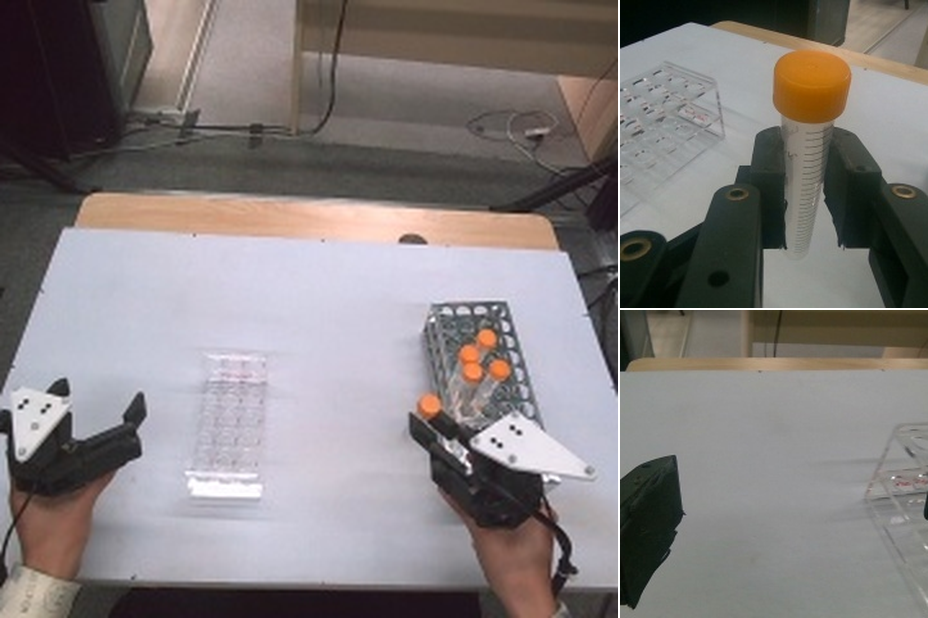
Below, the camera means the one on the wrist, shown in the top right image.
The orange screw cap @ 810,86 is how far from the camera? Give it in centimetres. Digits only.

6.5

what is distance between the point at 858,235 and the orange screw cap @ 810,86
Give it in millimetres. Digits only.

46

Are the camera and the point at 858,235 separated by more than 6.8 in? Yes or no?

no

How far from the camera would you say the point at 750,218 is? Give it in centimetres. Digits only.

6.4

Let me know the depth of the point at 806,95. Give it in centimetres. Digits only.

6.6

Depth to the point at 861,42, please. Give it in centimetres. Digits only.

226.2

